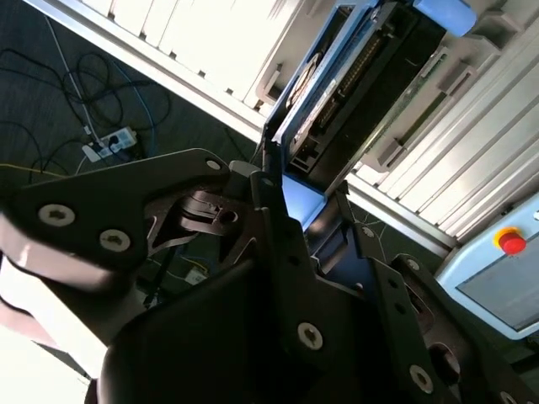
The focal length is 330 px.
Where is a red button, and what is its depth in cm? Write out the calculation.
Pixel: (511, 243)
Opposite edges: (507, 233), (517, 252)
Span in the image = √((517 - 507)² + (252 - 233)²) = 21 px
True span ≈ 2.9 cm
Distance = focal length · true span / span in the image = 330 · 2.9 / 21 = 45.6 cm
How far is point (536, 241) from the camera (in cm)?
46.0
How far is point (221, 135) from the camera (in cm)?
130.2
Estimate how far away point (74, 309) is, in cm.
6.2
